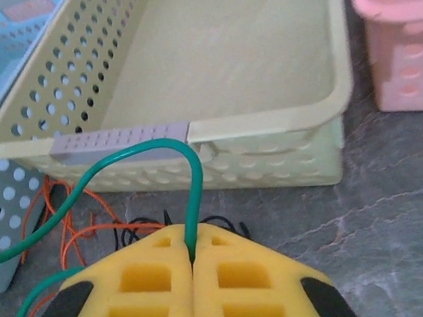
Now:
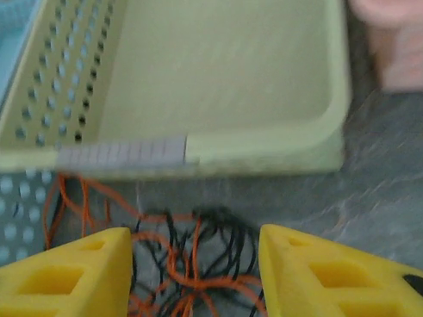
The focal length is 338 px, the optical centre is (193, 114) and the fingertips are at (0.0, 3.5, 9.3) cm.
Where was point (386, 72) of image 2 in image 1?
[385, 86]
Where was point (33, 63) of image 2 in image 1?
[39, 66]
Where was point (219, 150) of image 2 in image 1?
[220, 135]
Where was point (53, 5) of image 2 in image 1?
[67, 18]
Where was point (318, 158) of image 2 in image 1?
[317, 159]
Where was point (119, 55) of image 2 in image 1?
[122, 76]
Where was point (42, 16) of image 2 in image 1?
[55, 26]
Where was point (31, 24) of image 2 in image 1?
[43, 31]
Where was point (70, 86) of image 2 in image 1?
[71, 96]
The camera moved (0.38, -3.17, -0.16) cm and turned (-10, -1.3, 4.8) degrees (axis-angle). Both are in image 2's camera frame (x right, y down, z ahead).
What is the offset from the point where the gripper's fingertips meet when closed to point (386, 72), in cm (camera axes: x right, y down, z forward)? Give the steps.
Match in image 1: (385, 86)
Lens distortion: small
Corrected for the turn = (385, 86) rotated by (10, 1.3, -4.8) degrees = (397, 7)
Parallax in y = 7 − 72 = -65 px
Pixels from centre = 7 − 114 = -107 px
Depth = (focal length × move down − pixels from centre × move ahead) ÷ parallax = (338 × (-3.17) − (-107) × (-0.16)) ÷ (-65) = (-1071.46 − 17.12) ÷ (-65) = -1088.58 ÷ (-65) = 16.7 cm
Right of the camera = (x − centre x) × depth ÷ focal length = (386 − 193) × 16.7 ÷ 338 = 9.5 cm
Down from the camera = (y − centre y) × depth ÷ focal length = (72 − 114) × 16.7 ÷ 338 = -2.1 cm
Offset = (right, down, depth) − fingertips = (9.5, -2.1, 16.7) − (0.0, 3.5, 9.3) = (9.5, -5.6, 7.4) cm
Between the fingers? no
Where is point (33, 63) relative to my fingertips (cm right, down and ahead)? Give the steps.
Match in image 1: (39, 66)
Lens distortion: small
Corrected for the turn = (39, 66) rotated by (10, 1.3, -4.8) degrees = (37, 18)
Parallax in y = 18 − 63 = -45 px
Pixels from centre = 18 − 114 = -96 px
Depth = (focal length × move down − pixels from centre × move ahead) ÷ parallax = (338 × (-3.17) − (-96) × (-0.16)) ÷ (-45) = (-1071.46 − 15.36) ÷ (-45) = -1086.82 ÷ (-45) = 24.2 cm
Right of the camera = (x − centre x) × depth ÷ focal length = (33 − 193) × 24.2 ÷ 338 = -11.5 cm
Down from the camera = (y − centre y) × depth ÷ focal length = (63 − 114) × 24.2 ÷ 338 = -3.7 cm
Offset = (right, down, depth) − fingertips = (-11.5, -3.7, 24.2) − (0.0, 3.5, 9.3) = (-11.5, -7.2, 14.9) cm
Between the fingers? no
